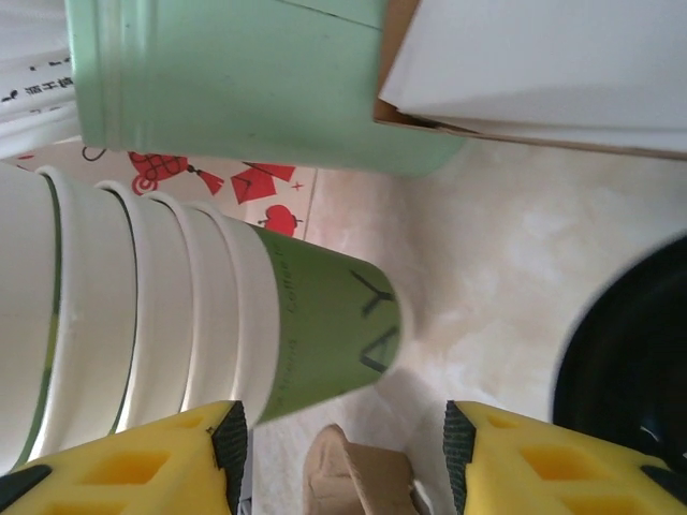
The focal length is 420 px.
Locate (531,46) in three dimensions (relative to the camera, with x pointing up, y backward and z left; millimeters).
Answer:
(56, -108, -49)

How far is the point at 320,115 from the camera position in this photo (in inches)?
6.49

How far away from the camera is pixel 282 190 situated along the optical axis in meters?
0.34

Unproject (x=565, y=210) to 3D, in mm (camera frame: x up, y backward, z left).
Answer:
(19, -153, -81)

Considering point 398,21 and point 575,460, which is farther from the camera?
point 398,21

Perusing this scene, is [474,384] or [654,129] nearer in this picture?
[654,129]

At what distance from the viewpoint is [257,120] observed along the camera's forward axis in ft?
0.52

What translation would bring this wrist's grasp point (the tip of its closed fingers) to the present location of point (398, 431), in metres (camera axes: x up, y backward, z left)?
(-0.066, -0.157, -0.032)

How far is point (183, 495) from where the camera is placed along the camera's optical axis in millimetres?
61

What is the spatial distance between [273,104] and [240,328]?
8.2cm

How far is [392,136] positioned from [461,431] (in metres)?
0.14

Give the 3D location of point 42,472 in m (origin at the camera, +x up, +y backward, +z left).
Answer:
(-0.031, -0.062, 0.045)

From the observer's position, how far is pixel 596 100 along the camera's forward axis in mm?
94

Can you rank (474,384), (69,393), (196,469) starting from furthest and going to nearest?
(474,384), (69,393), (196,469)

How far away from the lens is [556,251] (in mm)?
157

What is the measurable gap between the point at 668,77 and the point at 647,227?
61 millimetres

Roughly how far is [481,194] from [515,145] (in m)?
0.03

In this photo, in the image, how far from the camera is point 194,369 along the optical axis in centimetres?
12.6

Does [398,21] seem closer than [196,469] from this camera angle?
No

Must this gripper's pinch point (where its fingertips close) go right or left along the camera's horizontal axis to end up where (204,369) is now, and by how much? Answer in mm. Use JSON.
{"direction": "left", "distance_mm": 43}

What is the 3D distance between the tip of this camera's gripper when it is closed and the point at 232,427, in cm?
2.5

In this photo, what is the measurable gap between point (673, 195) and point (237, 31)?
142 mm

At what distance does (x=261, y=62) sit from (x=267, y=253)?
0.07 meters

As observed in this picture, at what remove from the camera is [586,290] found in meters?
0.15

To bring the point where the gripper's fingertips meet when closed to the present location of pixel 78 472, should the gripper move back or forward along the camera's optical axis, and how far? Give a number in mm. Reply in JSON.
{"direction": "back", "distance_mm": 31}

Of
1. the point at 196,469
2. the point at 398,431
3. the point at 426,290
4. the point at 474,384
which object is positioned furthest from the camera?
the point at 398,431

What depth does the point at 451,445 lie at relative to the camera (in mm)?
88
